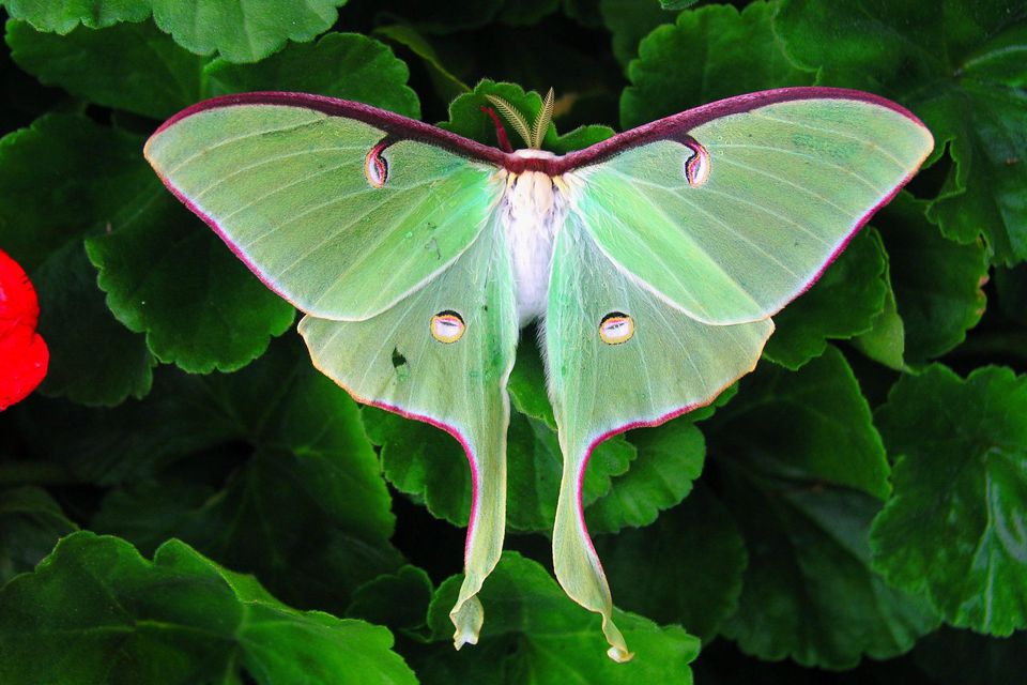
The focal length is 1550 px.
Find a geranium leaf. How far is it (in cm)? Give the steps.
Position in the image: (260, 475)
Endpoints: (39, 414), (392, 520)
Size in pixels = sqrt((392 - 39)^2 + (520 - 414)^2) = 369 px
True size: about 6.0 cm
Distance from the camera = focal length * true size / size in pixels = 1550 * 6.0 / 369 = 25.2 cm
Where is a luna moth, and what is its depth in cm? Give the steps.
Position in the image: (547, 254)
Endpoints: (247, 264), (841, 248)
Size in pixels = sqrt((841 - 247)^2 + (264 - 248)^2) = 594 px
True size: about 7.4 cm
Distance from the camera = focal length * true size / size in pixels = 1550 * 7.4 / 594 = 19.3 cm
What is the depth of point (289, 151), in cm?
18.6
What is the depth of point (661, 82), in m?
0.24
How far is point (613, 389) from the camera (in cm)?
19.9
